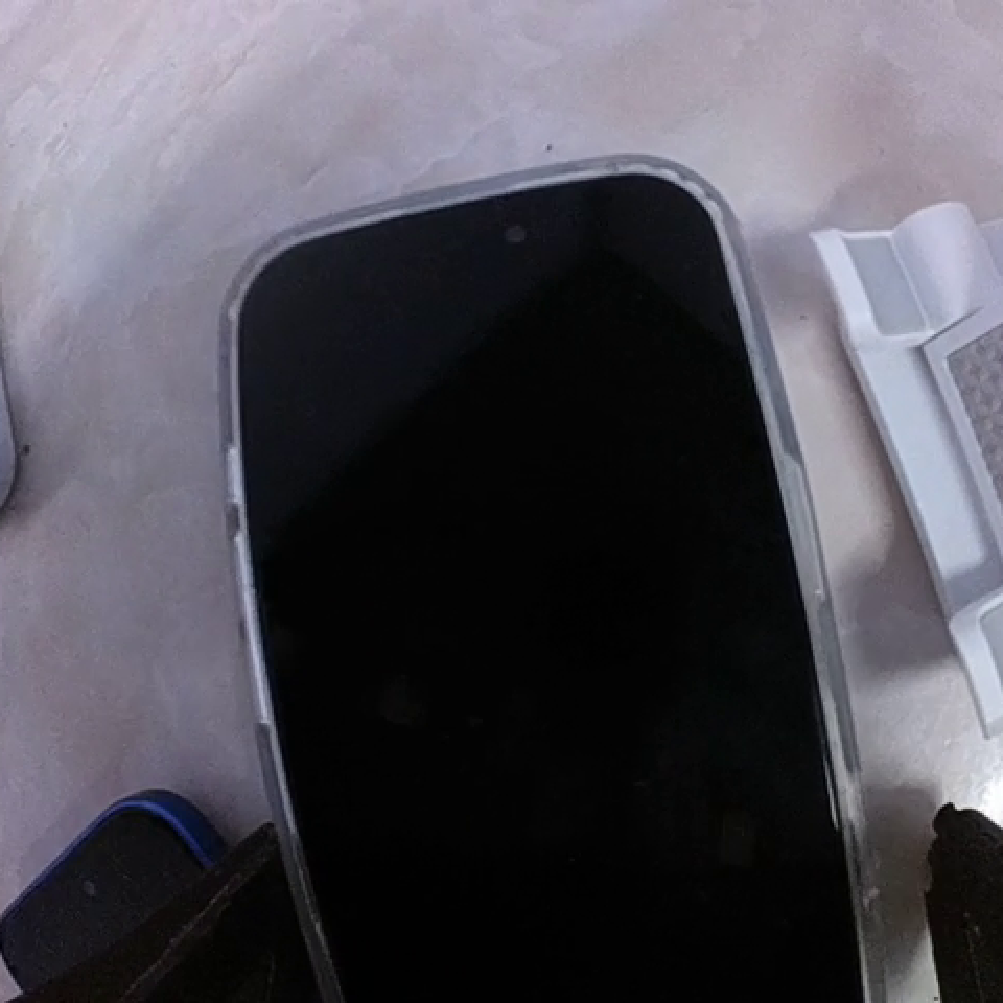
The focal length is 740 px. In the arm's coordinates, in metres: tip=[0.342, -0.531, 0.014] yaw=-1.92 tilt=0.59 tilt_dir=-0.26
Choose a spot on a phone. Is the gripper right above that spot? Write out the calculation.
Phone: pixel (550, 761)
Going straight down, the gripper lands at: (619, 868)
Gap right in the image ~ -0.007 m
Gap up in the image ~ 0.018 m
Image right, in the arm's axes = (cos(yaw), sin(yaw)) = (cos(-1.92), sin(-1.92)) = (-0.342, -0.940)
Image up, in the arm's axes = (-sin(yaw), cos(yaw)) = (0.940, -0.342)
Move = gap right * image right + gap up * image up = -0.007 * (-0.342, -0.940) + 0.018 * (0.940, -0.342) = (0.019, 0.000) m
Target = tip + move = (0.342, -0.531) + (0.019, 0.000) = (0.361, -0.531) m
Distance to move = sqrt(0.019**2 + 0.000**2) = 0.019 m
Lined up (within 0.02 m)? 0.019 < 0.02, so yes
